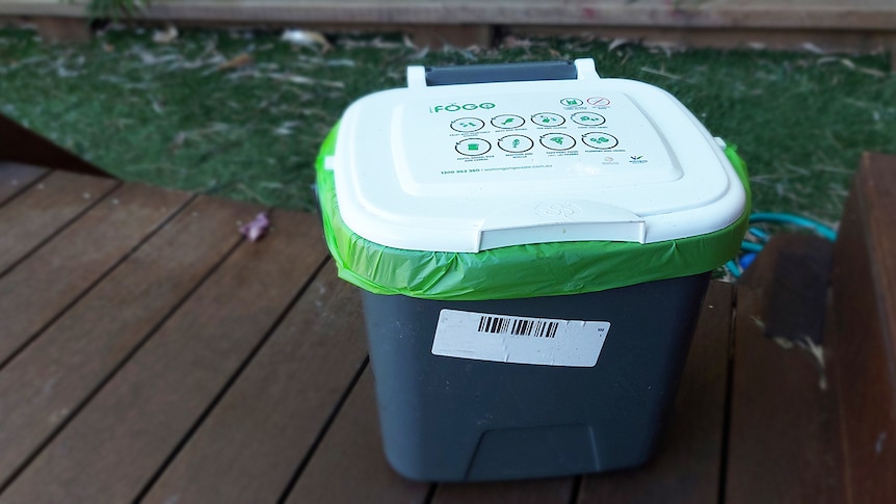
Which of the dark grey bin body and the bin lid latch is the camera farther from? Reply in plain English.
The dark grey bin body, I'd say.
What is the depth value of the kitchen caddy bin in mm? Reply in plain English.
Around 695 mm.
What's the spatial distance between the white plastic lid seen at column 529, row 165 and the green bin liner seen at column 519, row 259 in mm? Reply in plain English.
It comes to 69 mm.
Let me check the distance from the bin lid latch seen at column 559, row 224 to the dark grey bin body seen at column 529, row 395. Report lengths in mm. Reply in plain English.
158 mm
